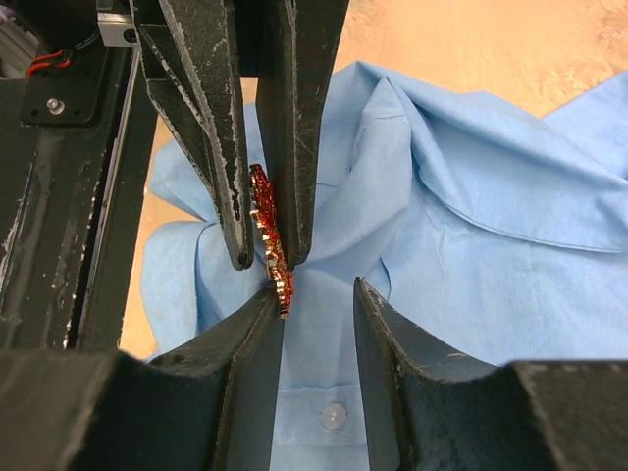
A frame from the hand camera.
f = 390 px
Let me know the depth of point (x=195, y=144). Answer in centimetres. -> 12.8 cm.
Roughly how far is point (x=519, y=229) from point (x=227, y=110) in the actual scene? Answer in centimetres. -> 25.1 cm.
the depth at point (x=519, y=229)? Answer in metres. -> 0.280 m.
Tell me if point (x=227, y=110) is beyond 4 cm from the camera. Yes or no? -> Yes.
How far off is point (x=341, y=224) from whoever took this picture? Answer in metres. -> 0.235 m.
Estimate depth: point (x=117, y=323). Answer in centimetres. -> 29.7 cm.
